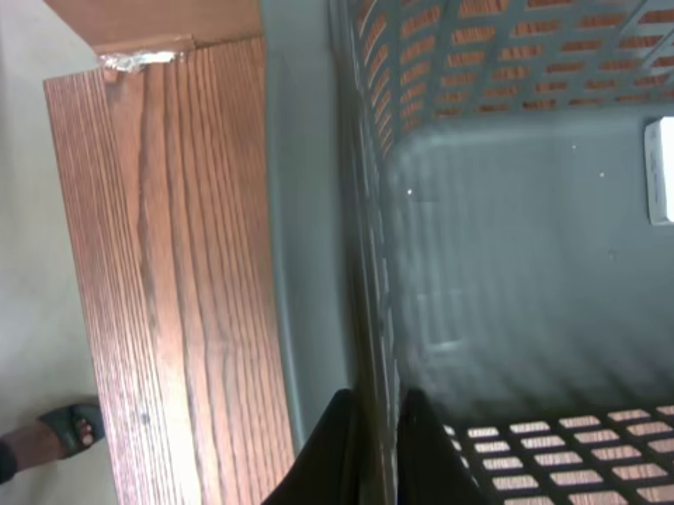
* **pixel (403,284) range from camera (inches):** 14
* **viewer distance to pixel (535,414) (inches):** 13
* **foreground pick, pixel (538,246) vs pixel (146,107):** pixel (538,246)
* **pixel (655,202) distance from viewpoint (inches):** 13
* **closer: pixel (489,97) or pixel (27,30):** pixel (489,97)
